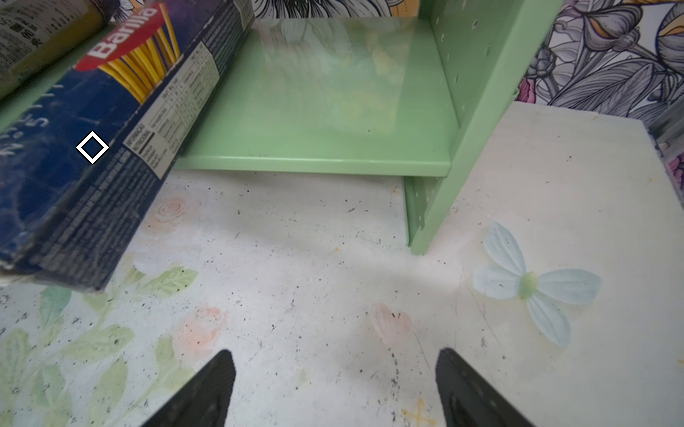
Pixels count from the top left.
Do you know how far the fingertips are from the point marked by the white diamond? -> 5.3in
